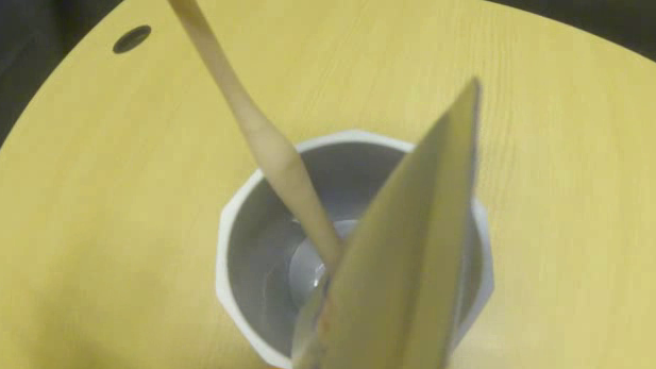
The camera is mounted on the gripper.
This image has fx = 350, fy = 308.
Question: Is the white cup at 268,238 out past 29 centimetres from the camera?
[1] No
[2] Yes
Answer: 1

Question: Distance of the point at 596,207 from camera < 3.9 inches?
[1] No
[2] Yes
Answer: 1

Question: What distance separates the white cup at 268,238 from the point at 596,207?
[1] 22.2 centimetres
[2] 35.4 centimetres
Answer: 1

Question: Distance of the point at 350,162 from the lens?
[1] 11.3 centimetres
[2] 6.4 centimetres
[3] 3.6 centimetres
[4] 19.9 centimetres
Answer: 1

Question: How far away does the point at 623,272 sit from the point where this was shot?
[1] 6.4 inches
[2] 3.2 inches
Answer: 1

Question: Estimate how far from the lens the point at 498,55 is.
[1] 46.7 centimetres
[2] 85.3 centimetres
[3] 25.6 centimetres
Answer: 3

